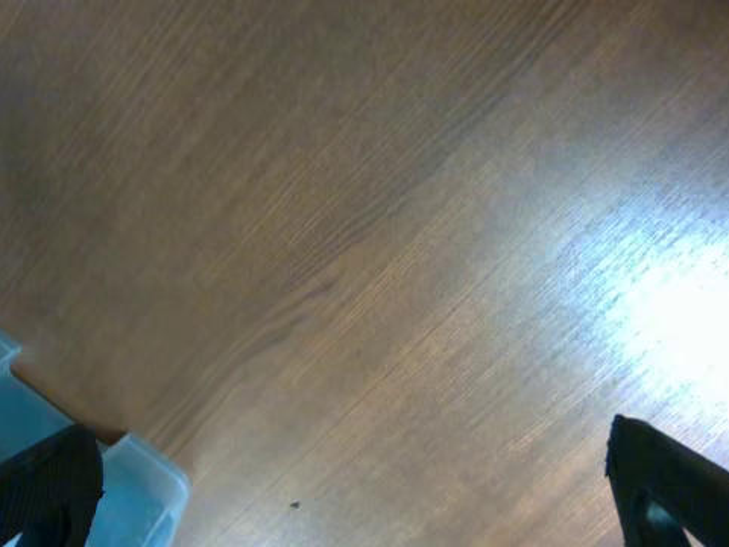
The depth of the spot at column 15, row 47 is 31.3cm.
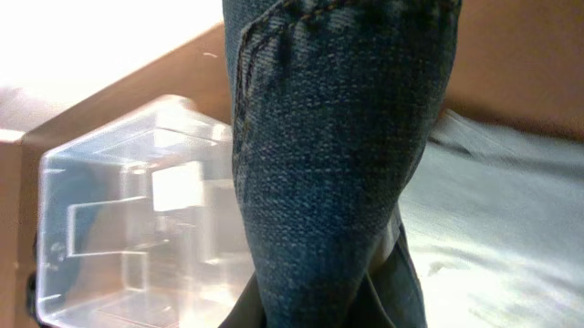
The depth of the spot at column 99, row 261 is 53.5cm.
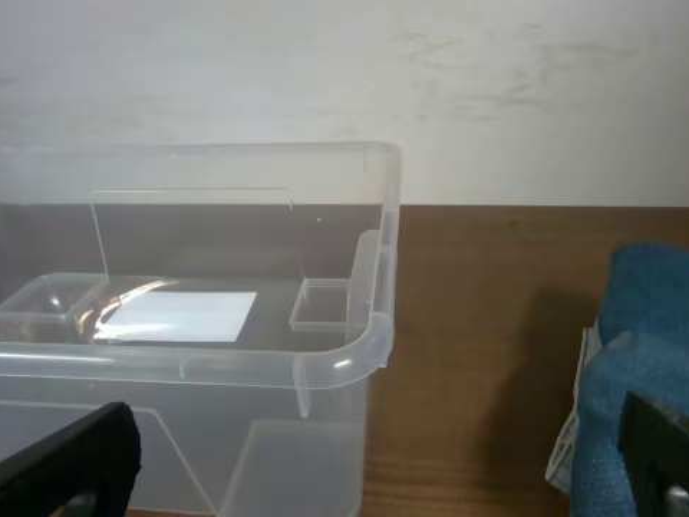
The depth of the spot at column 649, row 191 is 57.0cm.
